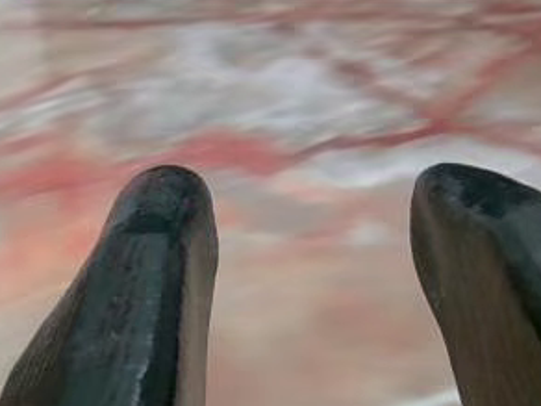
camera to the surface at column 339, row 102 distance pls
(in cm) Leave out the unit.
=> 43.3
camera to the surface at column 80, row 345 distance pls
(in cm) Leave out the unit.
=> 6.3
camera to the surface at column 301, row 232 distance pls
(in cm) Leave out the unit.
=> 30.8
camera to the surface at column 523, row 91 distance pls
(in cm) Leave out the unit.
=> 45.0
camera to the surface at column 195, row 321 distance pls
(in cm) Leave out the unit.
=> 7.3
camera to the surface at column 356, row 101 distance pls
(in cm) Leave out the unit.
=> 43.6
